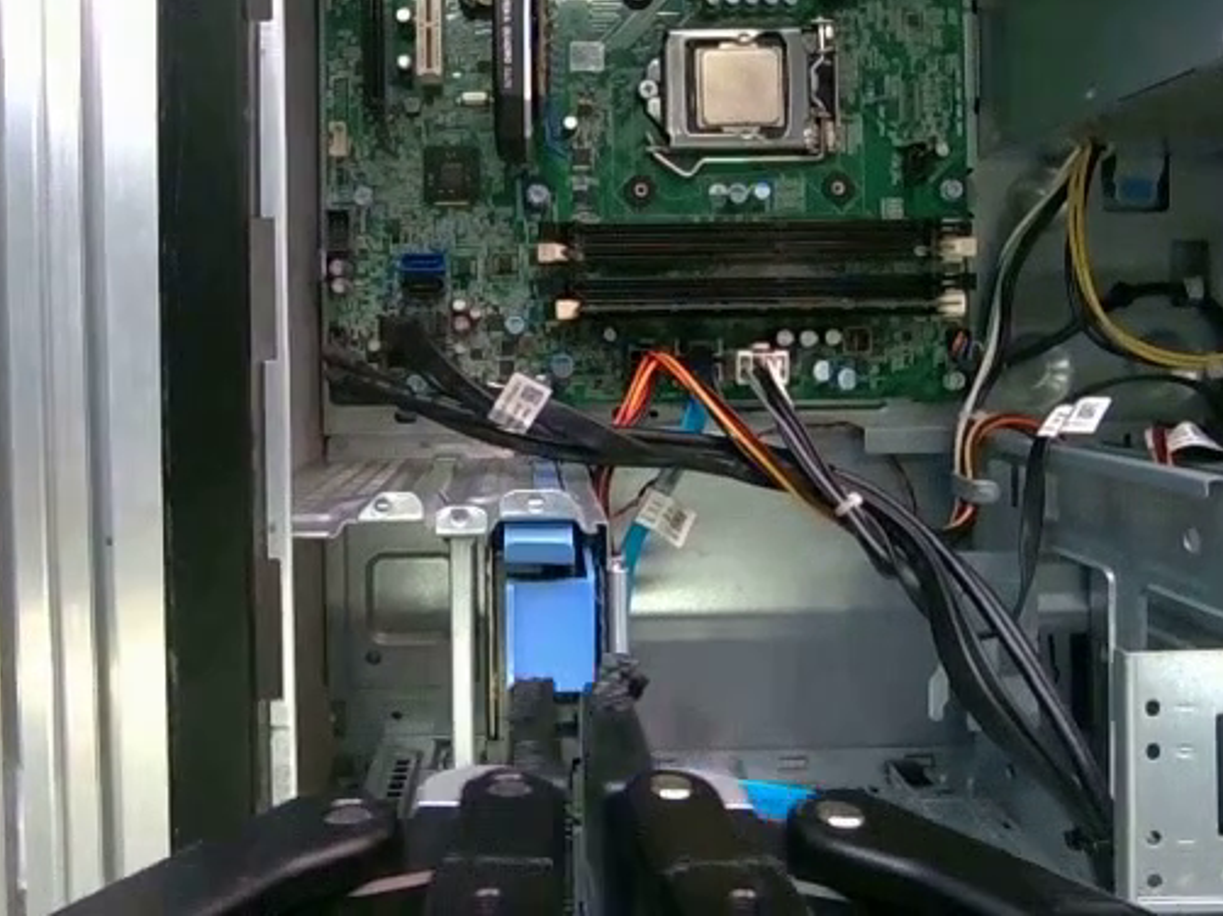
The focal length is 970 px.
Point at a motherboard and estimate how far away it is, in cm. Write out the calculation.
Position in the image: (646, 25)
Opposite edges: (325, 84), (963, 84)
Span in pixels = 963 - 325 = 638 px
True span ≈ 24.2 cm
Distance from the camera = focal length · true span / span in pixels = 970 · 24.2 / 638 = 36.8 cm
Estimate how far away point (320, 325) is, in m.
0.36
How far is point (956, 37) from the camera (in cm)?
36.3
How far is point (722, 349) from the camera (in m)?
0.36
